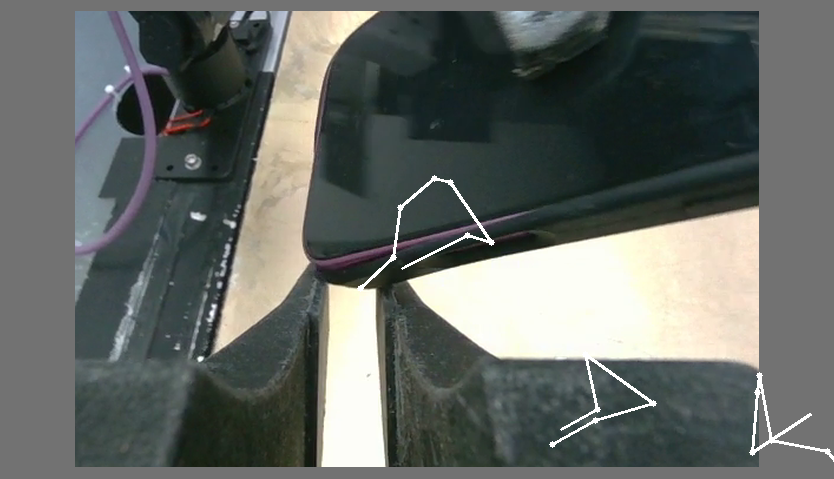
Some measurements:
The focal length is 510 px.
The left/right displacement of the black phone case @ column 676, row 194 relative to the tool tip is 4.2cm right.
